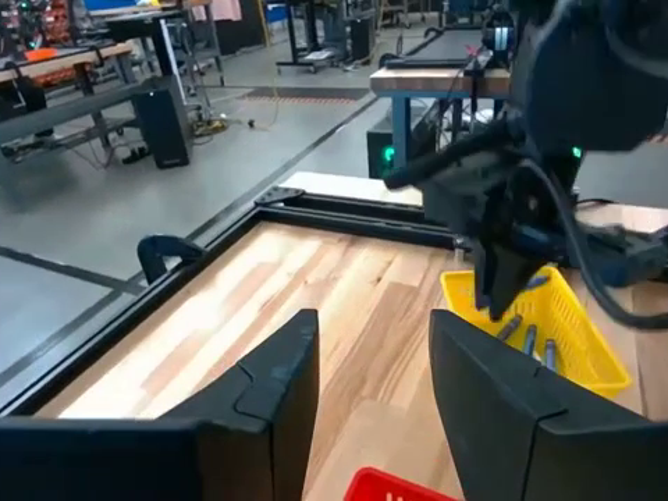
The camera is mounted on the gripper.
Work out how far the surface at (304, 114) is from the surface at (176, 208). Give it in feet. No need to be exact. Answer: about 7 ft
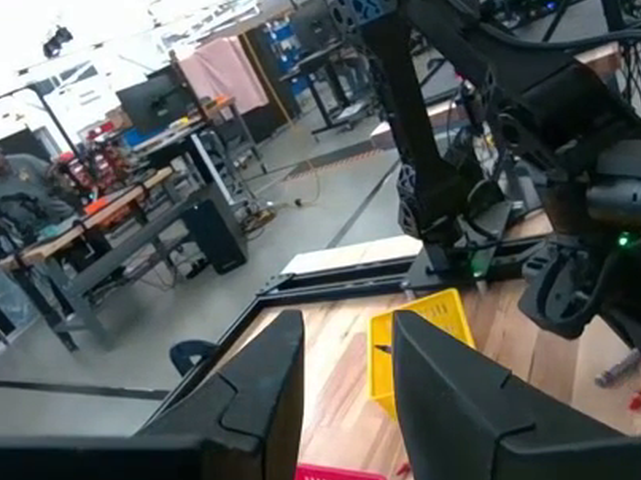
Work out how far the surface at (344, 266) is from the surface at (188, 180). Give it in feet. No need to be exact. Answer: about 13 ft
